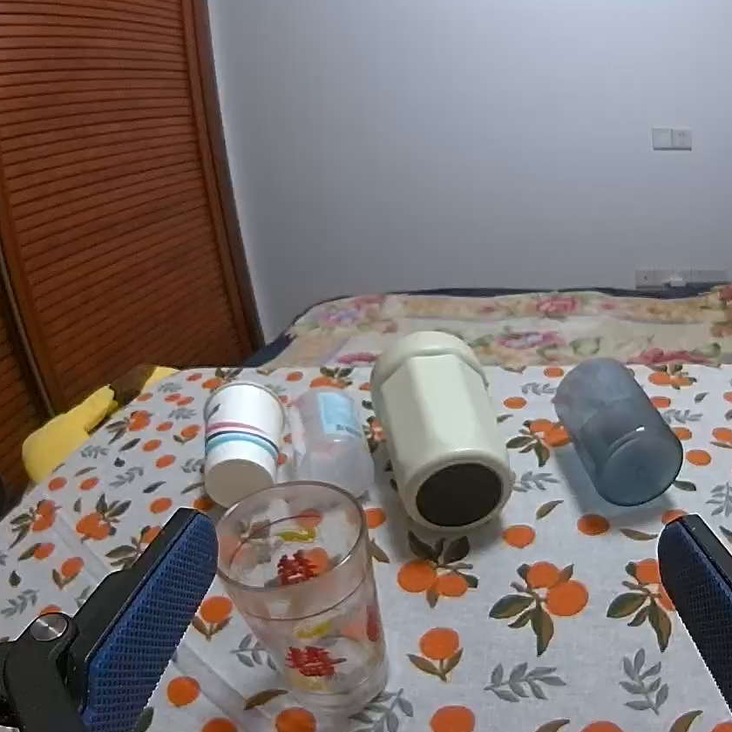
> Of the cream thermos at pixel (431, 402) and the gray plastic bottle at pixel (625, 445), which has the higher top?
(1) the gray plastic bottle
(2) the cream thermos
2
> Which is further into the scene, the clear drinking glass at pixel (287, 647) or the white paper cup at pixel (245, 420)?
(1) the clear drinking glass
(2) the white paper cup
2
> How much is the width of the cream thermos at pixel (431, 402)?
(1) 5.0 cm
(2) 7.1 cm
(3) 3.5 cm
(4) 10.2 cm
2
